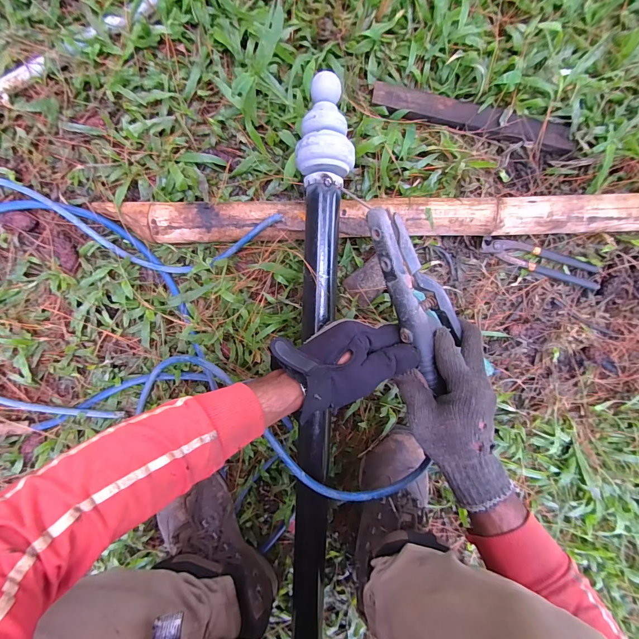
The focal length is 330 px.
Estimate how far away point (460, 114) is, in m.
0.495
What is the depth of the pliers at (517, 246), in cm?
54.9
